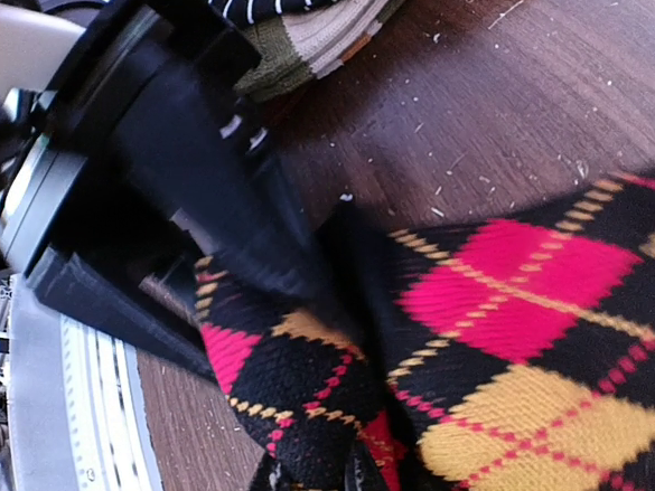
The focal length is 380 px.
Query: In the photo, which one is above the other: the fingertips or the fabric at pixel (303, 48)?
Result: the fabric at pixel (303, 48)
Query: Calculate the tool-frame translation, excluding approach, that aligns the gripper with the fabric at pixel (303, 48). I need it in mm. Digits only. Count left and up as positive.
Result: [5, 106]
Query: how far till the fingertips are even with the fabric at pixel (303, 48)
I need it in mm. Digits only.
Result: 81
